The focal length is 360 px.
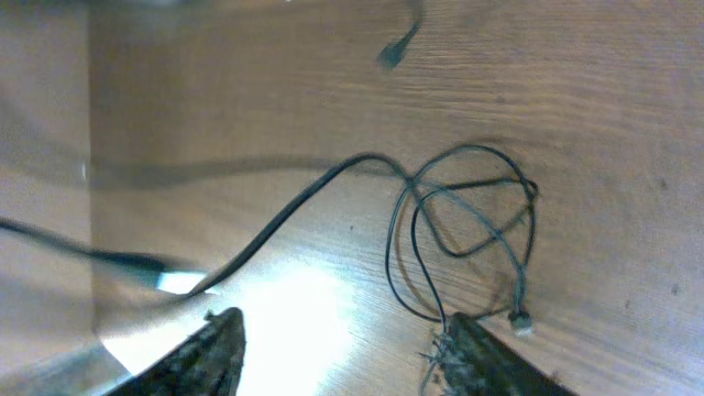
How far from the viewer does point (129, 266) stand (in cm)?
66.7

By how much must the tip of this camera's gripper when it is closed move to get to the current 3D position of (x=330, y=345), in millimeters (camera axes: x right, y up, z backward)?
(-20, -130, -300)

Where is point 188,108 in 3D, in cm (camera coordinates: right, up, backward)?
(-23.0, 12.8, -51.1)

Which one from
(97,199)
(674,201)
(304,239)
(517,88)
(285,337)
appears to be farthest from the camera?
(97,199)

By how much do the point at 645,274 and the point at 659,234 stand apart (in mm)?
28

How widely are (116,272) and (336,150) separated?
1.944 ft

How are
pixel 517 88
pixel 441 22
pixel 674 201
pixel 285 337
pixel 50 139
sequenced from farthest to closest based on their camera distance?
1. pixel 50 139
2. pixel 285 337
3. pixel 441 22
4. pixel 517 88
5. pixel 674 201

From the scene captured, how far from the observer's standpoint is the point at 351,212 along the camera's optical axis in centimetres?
36.4

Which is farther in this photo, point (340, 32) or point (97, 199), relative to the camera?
point (97, 199)

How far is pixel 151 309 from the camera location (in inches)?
24.79

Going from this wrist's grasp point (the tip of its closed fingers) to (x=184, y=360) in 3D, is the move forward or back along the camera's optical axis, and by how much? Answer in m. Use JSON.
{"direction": "back", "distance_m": 0.030}

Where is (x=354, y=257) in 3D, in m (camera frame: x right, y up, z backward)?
(0.006, -0.062, -0.365)

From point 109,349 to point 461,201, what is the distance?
32.56 inches

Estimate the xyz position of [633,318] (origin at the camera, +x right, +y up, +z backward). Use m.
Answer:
(0.191, -0.082, -0.238)

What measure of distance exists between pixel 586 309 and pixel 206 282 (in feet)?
1.539

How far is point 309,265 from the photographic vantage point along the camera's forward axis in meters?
0.402

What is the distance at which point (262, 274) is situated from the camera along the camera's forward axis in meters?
0.449

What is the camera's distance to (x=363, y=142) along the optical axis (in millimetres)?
348

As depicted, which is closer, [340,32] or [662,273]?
[662,273]

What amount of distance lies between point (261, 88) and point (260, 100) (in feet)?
0.046

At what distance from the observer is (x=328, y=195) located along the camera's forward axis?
379 mm

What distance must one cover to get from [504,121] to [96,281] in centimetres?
86.2

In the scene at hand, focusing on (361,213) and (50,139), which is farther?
(50,139)

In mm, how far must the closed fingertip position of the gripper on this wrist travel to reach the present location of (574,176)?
228

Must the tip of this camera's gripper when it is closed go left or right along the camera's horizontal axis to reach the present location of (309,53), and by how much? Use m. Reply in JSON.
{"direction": "left", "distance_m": 0.041}

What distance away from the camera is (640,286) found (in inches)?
9.21

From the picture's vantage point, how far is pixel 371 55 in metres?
0.335
